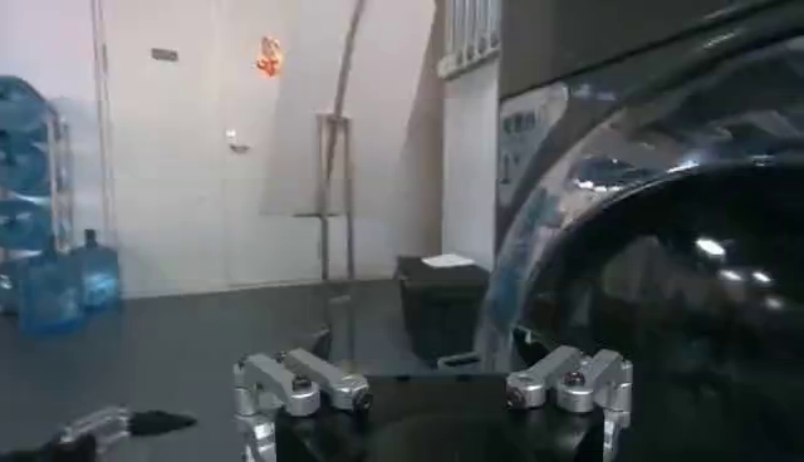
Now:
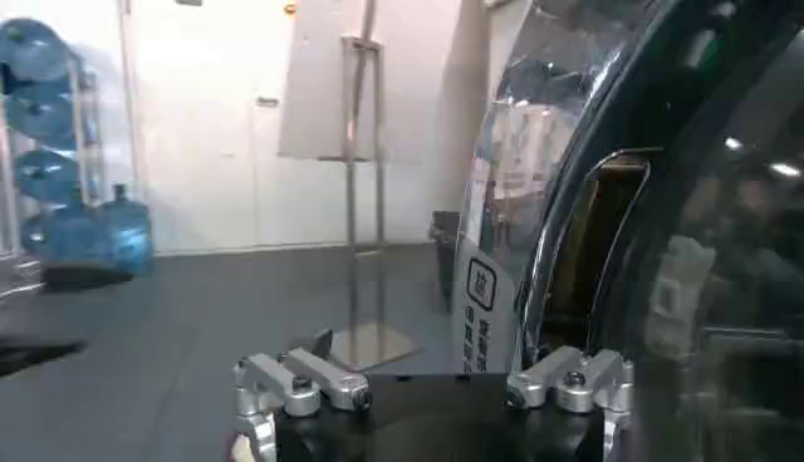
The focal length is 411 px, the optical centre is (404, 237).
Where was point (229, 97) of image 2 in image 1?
[202, 145]
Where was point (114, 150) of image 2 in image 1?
[86, 195]
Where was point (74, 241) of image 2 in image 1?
[44, 288]
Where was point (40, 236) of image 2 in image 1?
[8, 284]
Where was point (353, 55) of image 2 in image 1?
[327, 130]
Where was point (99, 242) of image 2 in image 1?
[70, 288]
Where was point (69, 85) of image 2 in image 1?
[46, 137]
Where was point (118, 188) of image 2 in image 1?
[89, 233]
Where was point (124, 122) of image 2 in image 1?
[97, 169]
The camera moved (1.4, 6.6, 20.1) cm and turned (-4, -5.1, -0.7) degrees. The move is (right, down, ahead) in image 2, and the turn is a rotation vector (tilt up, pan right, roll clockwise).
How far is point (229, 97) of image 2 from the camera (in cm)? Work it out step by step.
Match in image 1: (202, 145)
Lens distortion: small
Without the rotation = (202, 145) rotated by (4, 5.1, 0.7) degrees = (244, 116)
Shift in y = 116 - 97 = 19 px
Pixels from centre = 116 - 237 = -121 px
Depth = (focal length × move down - pixels from centre × move ahead) / shift = (411 × 6.6 - (-121) × 20.1) / 19 = (2712.6 - (-2432.1)) / 19 = 5144.7 / 19 = 270.8 cm
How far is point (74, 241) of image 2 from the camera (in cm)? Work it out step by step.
Match in image 1: (44, 288)
Lens distortion: small
Without the rotation = (44, 288) rotated by (4, 5.1, 0.7) degrees = (105, 253)
Shift in x = 105 - 74 = 31 px
Pixels from centre = 105 - 404 = -299 px
Depth = (focal length × move right - pixels from centre × move ahead) / shift = (411 × 1.4 - (-299) × 20.1) / 31 = (575.4 - (-6009.9)) / 31 = 6585.3 / 31 = 212.4 cm
